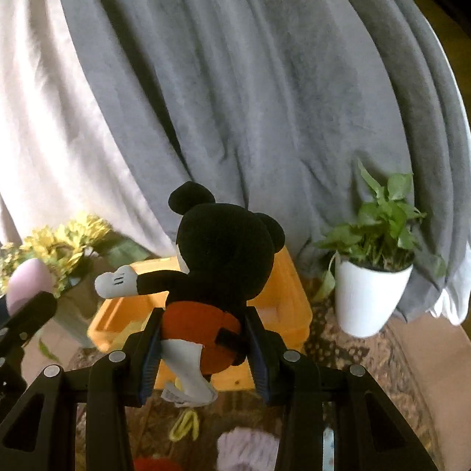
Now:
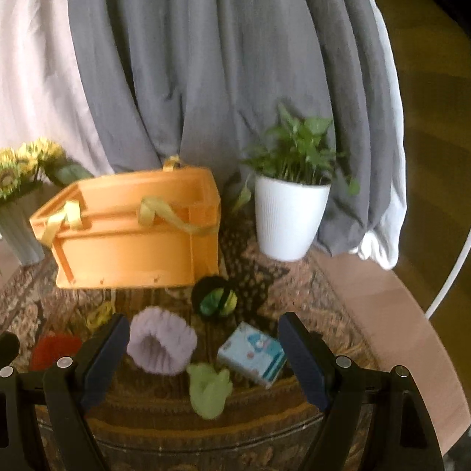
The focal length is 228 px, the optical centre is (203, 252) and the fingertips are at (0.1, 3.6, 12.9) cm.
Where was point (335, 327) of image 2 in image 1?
[408, 410]
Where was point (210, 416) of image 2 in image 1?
out of view
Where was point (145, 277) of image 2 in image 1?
[225, 380]
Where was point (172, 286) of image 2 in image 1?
[254, 388]
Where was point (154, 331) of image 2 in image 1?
[248, 461]
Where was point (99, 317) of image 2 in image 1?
[181, 427]
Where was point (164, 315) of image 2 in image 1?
[255, 439]
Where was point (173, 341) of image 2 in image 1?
[264, 462]
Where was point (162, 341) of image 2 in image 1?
[255, 467]
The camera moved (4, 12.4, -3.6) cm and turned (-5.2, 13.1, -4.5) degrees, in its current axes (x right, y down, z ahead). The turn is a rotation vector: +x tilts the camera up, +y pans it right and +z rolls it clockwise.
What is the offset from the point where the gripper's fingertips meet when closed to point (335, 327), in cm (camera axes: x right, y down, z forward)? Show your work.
Match in image 1: (408, 410)
Lens distortion: too large to triangulate
Depth by eye ~ 28.0 cm
Right of the camera ~ 19.3 cm
Down from the camera ~ 11.0 cm
Offset = (right, down, depth) - fingertips = (19.3, 11.0, 28.0) - (0.1, 3.6, 12.9) = (19.2, 7.4, 15.1) cm
Between the fingers? no
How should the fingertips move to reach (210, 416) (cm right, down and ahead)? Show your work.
Match in image 1: out of view, so can't triangulate
Depth by eye ~ 18.6 cm
Right of the camera ~ 0.7 cm
Down from the camera ~ 16.5 cm
Offset = (right, down, depth) - fingertips = (0.7, 16.5, 18.6) - (0.1, 3.6, 12.9) = (0.6, 12.9, 5.7) cm
Between the fingers? no
